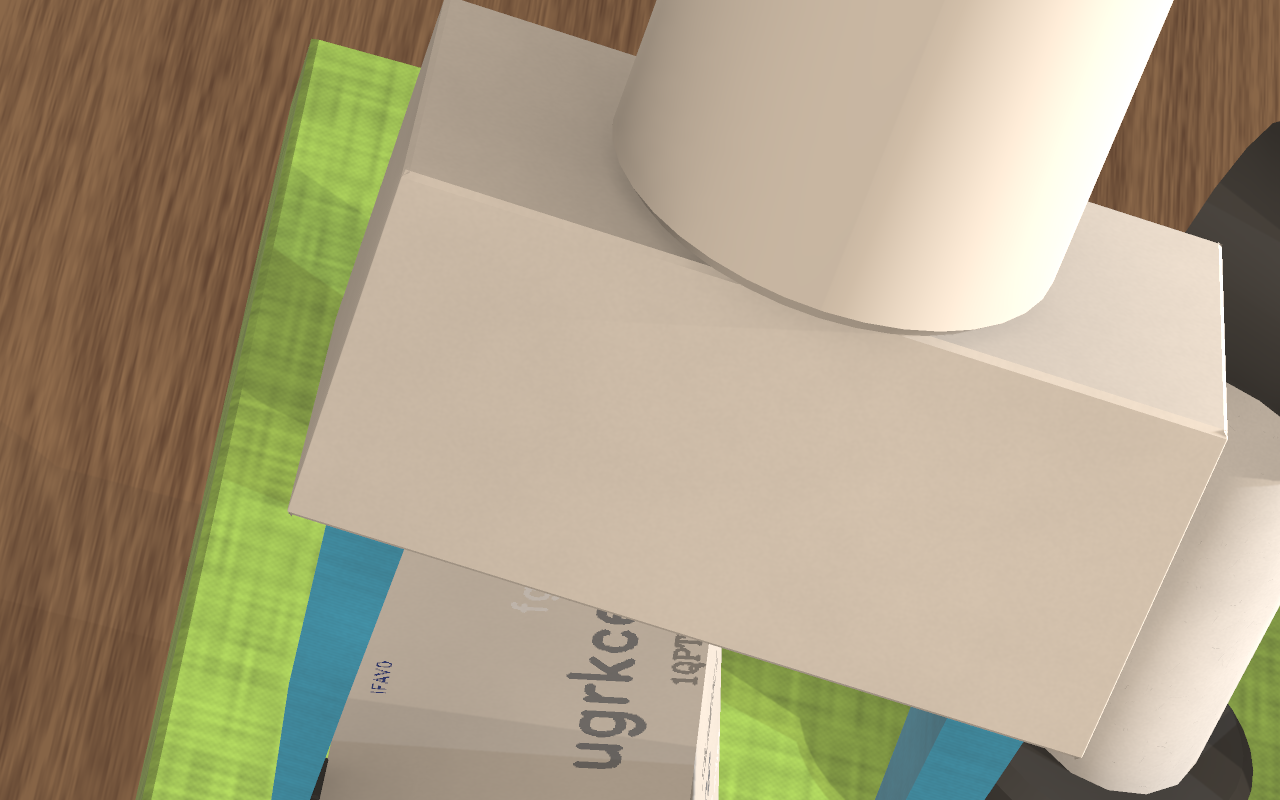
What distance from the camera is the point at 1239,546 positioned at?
117.6 cm

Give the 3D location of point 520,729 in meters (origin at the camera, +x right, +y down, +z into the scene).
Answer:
(-0.019, 0.053, 0.842)

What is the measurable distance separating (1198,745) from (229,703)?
0.754 feet

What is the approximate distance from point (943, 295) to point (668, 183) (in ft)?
0.139

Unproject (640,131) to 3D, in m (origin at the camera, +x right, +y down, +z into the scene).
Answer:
(0.000, -0.039, 0.744)

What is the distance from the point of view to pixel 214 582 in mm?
1251

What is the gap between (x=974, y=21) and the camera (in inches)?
27.88

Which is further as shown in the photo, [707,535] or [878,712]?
[878,712]

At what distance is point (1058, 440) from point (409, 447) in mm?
95

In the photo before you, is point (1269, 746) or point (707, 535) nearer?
point (707, 535)

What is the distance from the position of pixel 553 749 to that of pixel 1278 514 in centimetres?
36.9

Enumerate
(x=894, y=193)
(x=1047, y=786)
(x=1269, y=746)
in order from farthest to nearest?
(x=1269, y=746), (x=1047, y=786), (x=894, y=193)

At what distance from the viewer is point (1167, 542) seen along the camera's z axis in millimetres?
758

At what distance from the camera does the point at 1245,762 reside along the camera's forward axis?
1.255 m

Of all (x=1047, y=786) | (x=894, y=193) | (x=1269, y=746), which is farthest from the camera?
(x=1269, y=746)

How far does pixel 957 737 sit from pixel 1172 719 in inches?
17.02

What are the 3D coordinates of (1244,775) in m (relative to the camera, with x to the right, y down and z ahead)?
(0.146, 0.091, 1.252)

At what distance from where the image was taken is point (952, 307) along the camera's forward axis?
0.737 m

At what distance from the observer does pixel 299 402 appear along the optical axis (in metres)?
1.302

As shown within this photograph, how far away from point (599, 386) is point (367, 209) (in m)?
0.613

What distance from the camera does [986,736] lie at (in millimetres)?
792

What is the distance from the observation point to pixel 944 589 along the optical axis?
0.765 m
